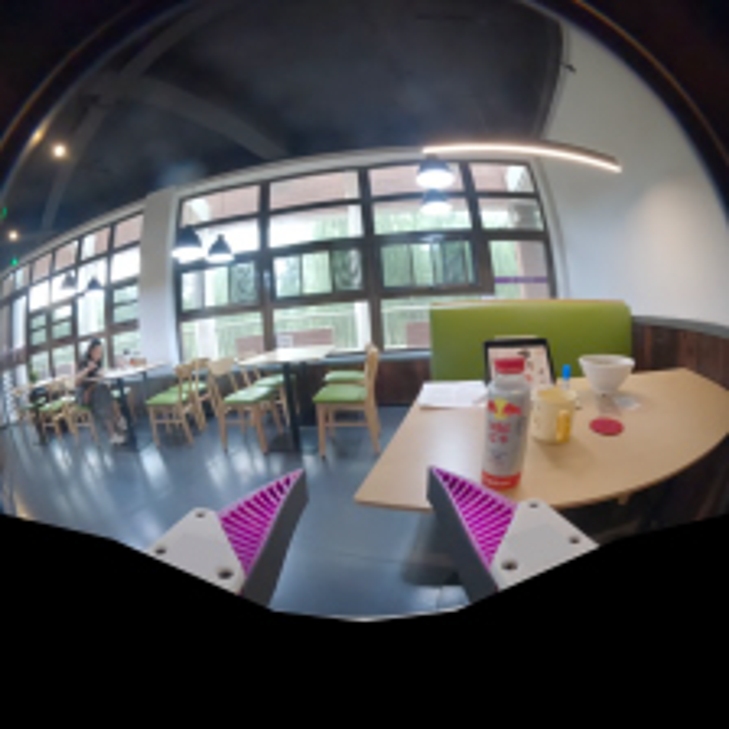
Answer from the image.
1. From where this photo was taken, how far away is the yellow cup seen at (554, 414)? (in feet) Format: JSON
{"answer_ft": 1.4}
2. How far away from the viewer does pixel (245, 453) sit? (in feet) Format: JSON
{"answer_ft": 6.3}
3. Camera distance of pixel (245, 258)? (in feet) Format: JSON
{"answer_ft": 10.1}
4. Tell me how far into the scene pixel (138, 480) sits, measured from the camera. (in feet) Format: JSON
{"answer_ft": 4.4}
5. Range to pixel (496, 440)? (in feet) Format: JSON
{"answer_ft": 1.1}
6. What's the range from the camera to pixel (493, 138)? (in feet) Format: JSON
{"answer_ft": 8.0}
